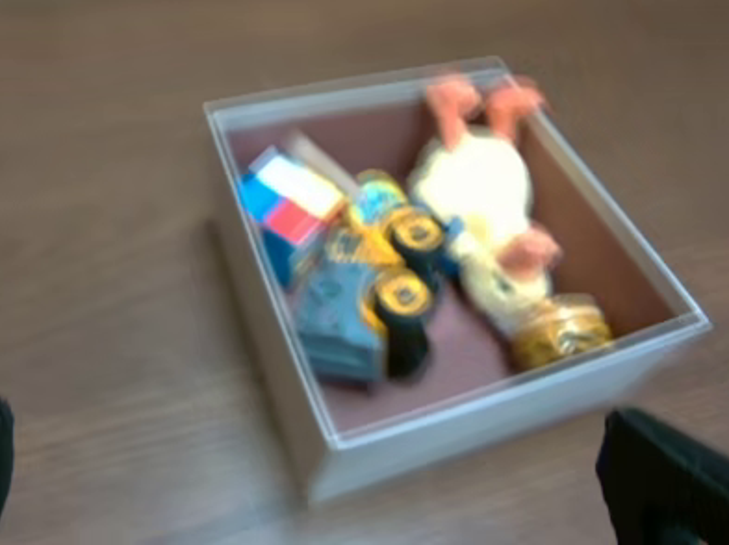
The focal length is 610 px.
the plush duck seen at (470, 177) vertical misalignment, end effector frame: Down by 0.065m.
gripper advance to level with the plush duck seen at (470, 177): 0.258m.
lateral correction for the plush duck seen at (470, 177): Right.
